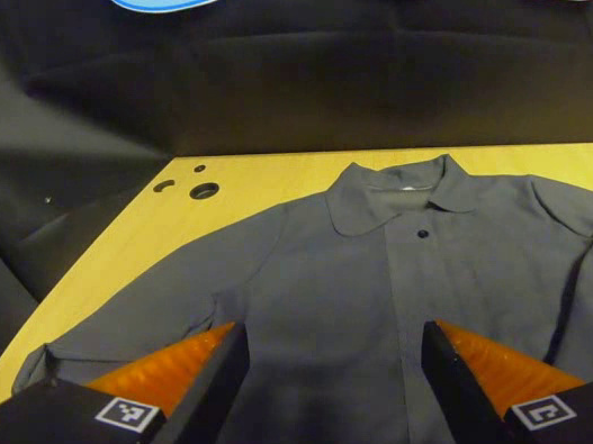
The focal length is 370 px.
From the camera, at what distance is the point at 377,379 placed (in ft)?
0.896

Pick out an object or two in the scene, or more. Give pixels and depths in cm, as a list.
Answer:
- wooden table (267, 175): 62.3 cm
- dark grey collared shirt (391, 286): 35.9 cm

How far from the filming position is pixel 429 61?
43.7 centimetres

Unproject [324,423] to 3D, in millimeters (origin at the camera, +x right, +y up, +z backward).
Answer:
(17, -186, -249)

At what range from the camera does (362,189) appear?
0.490 meters

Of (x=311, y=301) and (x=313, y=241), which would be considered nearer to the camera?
(x=311, y=301)

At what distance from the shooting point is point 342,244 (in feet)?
1.421

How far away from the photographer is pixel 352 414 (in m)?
0.251

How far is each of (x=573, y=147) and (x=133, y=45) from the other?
810 mm

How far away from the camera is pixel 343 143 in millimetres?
606

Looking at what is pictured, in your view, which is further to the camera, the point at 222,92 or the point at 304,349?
the point at 222,92

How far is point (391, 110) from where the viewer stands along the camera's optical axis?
0.530m

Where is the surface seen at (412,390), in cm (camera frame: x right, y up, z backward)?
(8.9, -16.2, -25.7)

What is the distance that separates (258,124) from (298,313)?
15.19 inches

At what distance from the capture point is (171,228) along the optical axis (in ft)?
1.749

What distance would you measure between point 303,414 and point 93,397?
0.221 metres

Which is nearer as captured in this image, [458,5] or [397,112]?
[458,5]

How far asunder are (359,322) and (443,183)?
0.854ft
